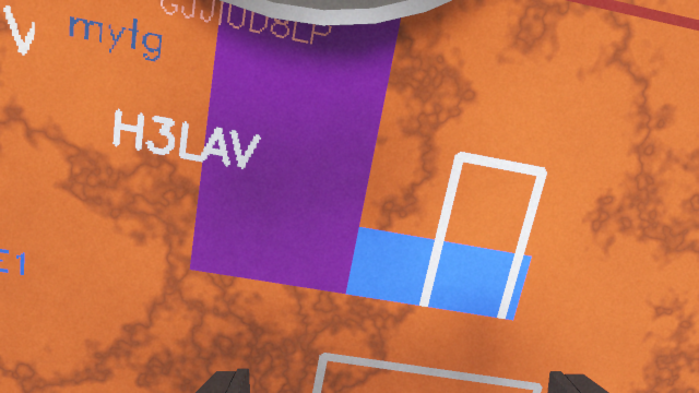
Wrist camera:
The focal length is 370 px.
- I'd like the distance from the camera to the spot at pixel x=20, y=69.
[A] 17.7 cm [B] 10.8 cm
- B
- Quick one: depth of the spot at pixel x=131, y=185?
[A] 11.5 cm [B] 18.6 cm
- A
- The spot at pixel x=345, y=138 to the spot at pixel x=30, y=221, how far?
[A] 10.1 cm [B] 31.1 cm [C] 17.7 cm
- A
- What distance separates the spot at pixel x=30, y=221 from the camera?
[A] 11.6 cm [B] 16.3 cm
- A
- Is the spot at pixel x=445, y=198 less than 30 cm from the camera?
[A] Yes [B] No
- A
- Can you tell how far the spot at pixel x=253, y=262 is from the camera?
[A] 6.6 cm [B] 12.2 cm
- B
